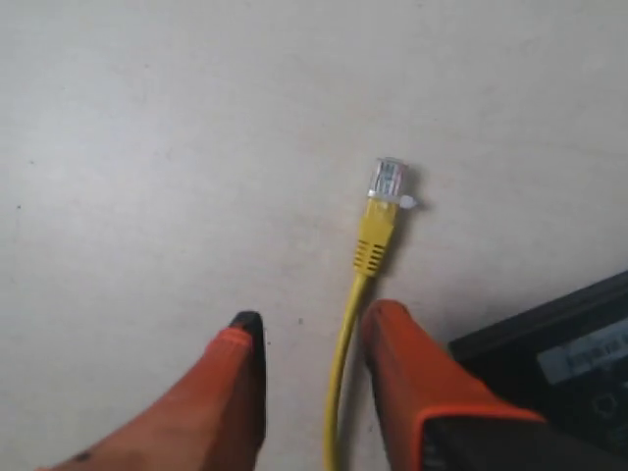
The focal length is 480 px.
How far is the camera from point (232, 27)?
186 millimetres

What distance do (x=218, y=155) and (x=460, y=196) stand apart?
0.296ft

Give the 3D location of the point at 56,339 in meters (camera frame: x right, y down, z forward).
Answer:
(-0.101, 0.049, 0.192)

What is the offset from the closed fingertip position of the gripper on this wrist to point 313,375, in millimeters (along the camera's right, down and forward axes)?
(-1, 24, 54)

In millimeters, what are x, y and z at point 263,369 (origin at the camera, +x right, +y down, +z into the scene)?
(-11, 35, 111)

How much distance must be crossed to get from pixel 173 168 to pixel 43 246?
0.062 m

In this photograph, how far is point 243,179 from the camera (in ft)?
0.597

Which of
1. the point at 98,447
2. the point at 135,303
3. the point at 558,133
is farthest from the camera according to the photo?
the point at 135,303

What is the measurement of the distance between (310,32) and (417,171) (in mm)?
65

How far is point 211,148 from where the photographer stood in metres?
0.185

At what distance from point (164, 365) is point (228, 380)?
11.2 centimetres

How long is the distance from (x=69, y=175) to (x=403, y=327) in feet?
0.506

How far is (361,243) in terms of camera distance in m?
0.163

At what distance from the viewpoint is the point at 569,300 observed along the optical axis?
149 millimetres

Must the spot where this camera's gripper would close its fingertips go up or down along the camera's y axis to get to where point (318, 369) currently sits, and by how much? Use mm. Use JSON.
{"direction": "down", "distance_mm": 21}

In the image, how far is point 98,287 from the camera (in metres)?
0.190

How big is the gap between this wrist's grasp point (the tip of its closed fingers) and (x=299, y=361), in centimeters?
5.9

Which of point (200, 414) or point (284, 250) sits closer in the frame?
point (200, 414)

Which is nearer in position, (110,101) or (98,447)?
(98,447)

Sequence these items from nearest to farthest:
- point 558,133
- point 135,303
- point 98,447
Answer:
point 98,447 → point 558,133 → point 135,303

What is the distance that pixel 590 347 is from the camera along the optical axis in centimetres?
13.5

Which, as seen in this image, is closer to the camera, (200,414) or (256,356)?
(200,414)

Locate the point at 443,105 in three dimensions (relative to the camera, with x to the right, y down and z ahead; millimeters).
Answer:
(46, -39, 171)

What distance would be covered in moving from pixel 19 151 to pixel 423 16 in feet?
0.549

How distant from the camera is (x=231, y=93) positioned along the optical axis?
185mm

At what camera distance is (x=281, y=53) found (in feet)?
0.596

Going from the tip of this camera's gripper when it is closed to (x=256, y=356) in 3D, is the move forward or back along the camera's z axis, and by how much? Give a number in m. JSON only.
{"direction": "back", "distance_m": 0.018}
